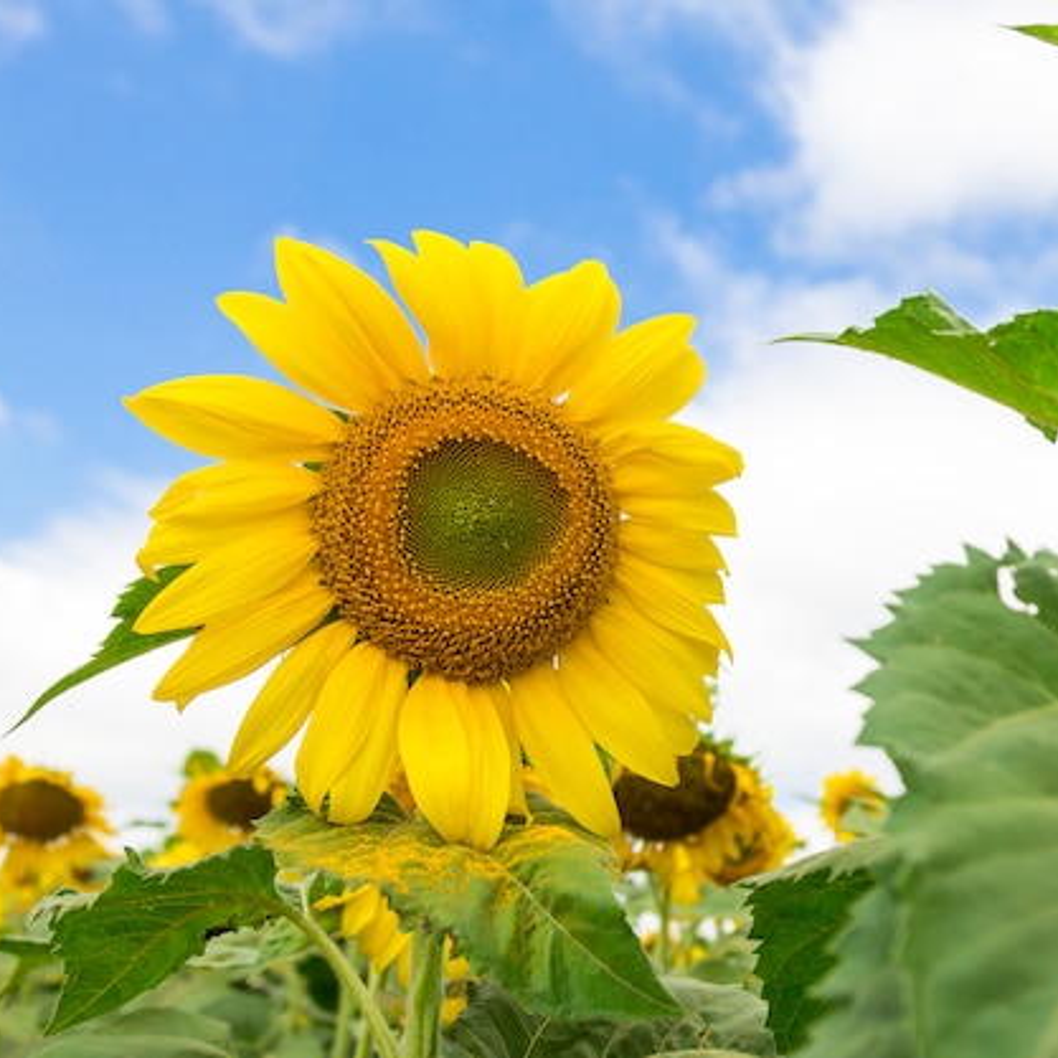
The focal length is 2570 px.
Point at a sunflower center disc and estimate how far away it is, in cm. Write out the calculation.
Location: (465, 529)
Opposite edges: (343, 437), (587, 617)
Apparent span = √((587 - 343)² + (617 - 437)²) = 303 px
Actual span ≈ 9.8 cm
Depth = focal length · actual span / apparent span = 2570 · 9.8 / 303 = 83.1 cm
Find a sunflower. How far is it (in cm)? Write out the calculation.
Location: (447, 534)
Opposite edges: (224, 300), (671, 777)
Apparent span = √((671 - 224)² + (777 - 300)²) = 654 px
Actual span ≈ 20.9 cm
Depth = focal length · actual span / apparent span = 2570 · 20.9 / 654 = 82.1 cm
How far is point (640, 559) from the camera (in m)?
0.841
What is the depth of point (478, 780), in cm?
79.0
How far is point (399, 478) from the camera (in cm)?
83.0
